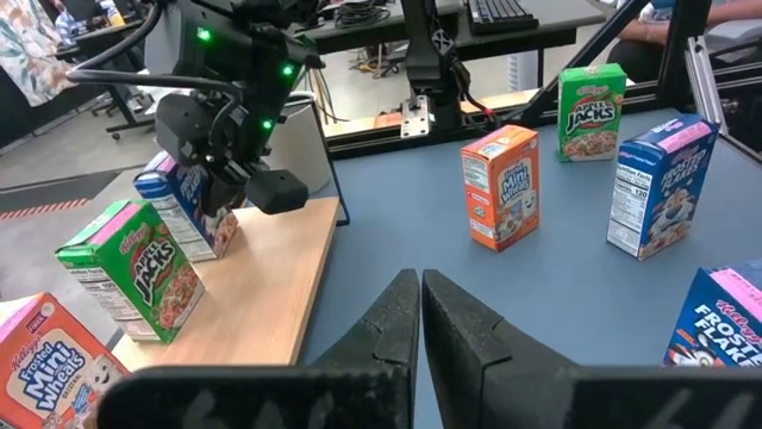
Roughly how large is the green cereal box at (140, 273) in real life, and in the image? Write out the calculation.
Real span ≈ 12.6 cm
Edge pixels: (95, 221), (183, 323)
Apparent span = sqrt((183 - 95)^2 + (323 - 221)^2) = 135 px
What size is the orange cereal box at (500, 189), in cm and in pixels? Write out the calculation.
Real span ≈ 13.2 cm
Edge pixels: (499, 130), (502, 249)
Apparent span = sqrt((502 - 499)^2 + (249 - 130)^2) = 119 px
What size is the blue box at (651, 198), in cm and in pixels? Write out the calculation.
Real span ≈ 13.4 cm
Edge pixels: (635, 255), (675, 118)
Apparent span = sqrt((675 - 635)^2 + (255 - 118)^2) = 143 px
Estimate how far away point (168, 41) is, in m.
0.29
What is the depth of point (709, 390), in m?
0.04
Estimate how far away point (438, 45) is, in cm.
58.7
